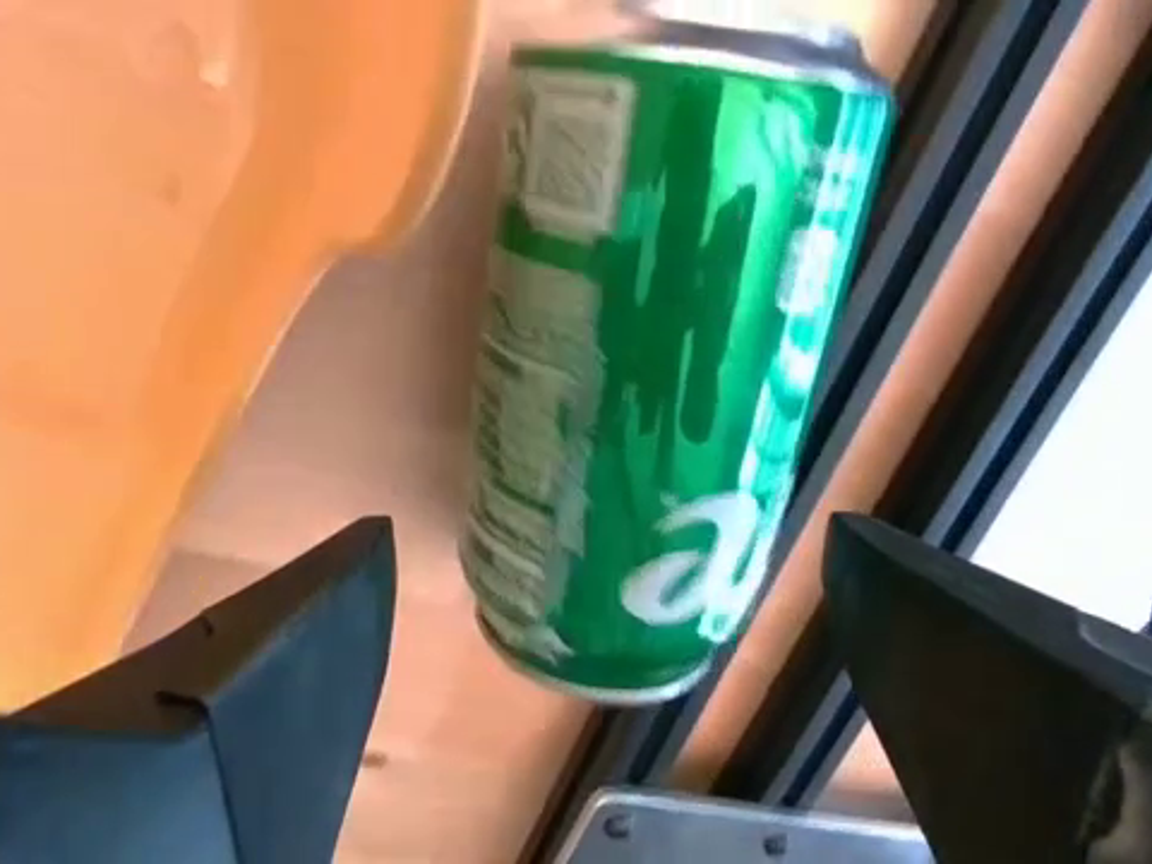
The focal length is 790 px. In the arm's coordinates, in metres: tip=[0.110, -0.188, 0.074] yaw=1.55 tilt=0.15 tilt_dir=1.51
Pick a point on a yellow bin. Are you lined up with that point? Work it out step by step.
Yellow bin: at (68, 265)
Going straight down, the gripper lands at: (593, 512)
Gap right in the picture ≈ -0.094 m
Gap up in the picture ≈ 0.033 m
Picture right, in the arm's axes = (cos(yaw), sin(yaw)) = (cos(1.55), sin(1.55)) = (0.021, 1.000)
Picture up, in the arm's axes = (-sin(yaw), cos(yaw)) = (-1.000, 0.021)
Move = gap right × picture right + gap up × picture up = -0.094 × (0.021, 1.000) + 0.033 × (-1.000, 0.021) = (-0.035, -0.093) m
New position = tip + move = (0.110, -0.188) + (-0.035, -0.093) = (0.075, -0.281) m
Length of the move = √((-0.035)² + (-0.093)²) = 0.099 m
Lined up (within 0.02 m)? 0.099 ≥ 0.02, so no
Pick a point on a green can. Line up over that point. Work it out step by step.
Green can: at (663, 361)
Going straight down, the gripper lands at: (593, 512)
Gap right in the picture ≈ 0.008 m
Gap up in the picture ≈ 0.026 m
Picture right, in the arm's axes = (cos(yaw), sin(yaw)) = (cos(1.55), sin(1.55)) = (0.021, 1.000)
Picture up, in the arm's axes = (-sin(yaw), cos(yaw)) = (-1.000, 0.021)
Move = gap right × picture right + gap up × picture up = 0.008 × (0.021, 1.000) + 0.026 × (-1.000, 0.021) = (-0.026, 0.009) m
New position = tip + move = (0.110, -0.188) + (-0.026, 0.009) = (0.084, -0.179) m
Length of the move = √((-0.026)² + 0.009²) = 0.028 m
Lined up already (within 0.02 m)? 0.028 ≥ 0.02, so no
